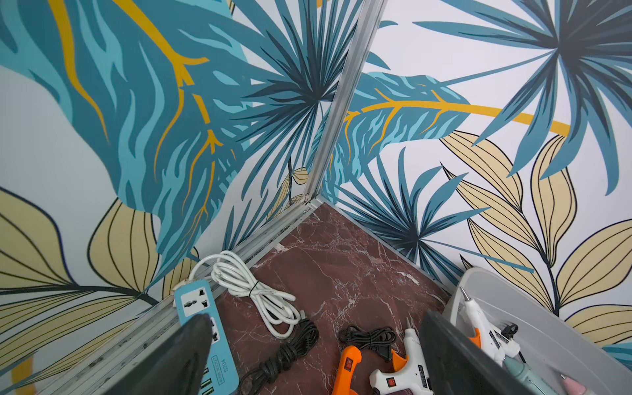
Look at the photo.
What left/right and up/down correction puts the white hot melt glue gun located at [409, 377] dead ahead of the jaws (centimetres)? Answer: right by 15.4 cm, down by 32.3 cm
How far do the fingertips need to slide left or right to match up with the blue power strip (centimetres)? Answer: left by 18.7 cm
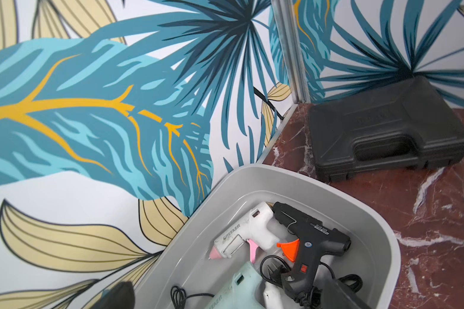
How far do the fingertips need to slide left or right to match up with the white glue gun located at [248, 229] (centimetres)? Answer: right by 4.5 cm
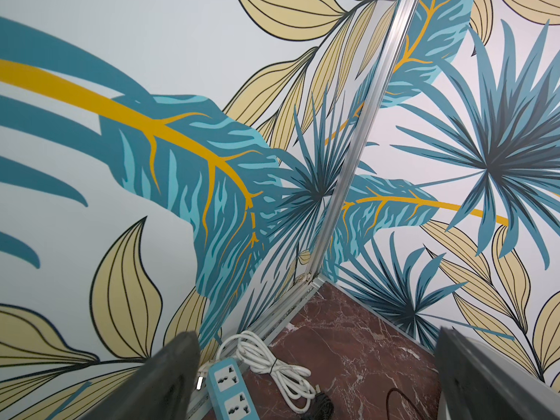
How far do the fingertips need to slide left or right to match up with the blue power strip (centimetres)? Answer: left by 13.2 cm
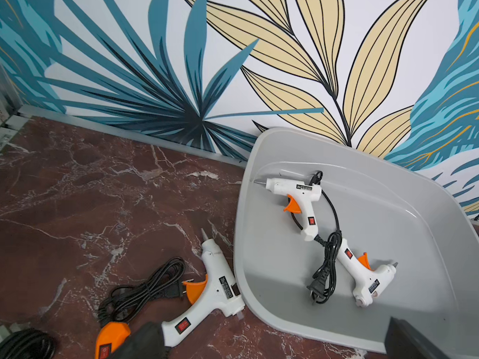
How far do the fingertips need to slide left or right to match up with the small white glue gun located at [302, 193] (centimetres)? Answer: right by 5.0 cm
